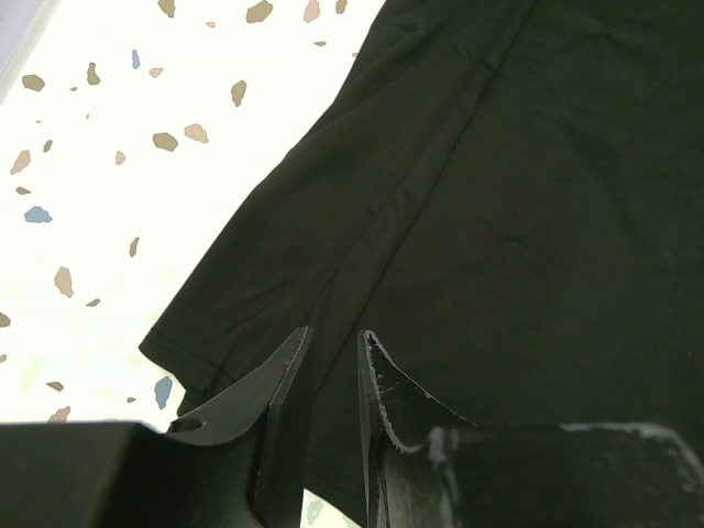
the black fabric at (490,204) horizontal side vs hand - Right
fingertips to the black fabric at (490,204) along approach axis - 0.12 m
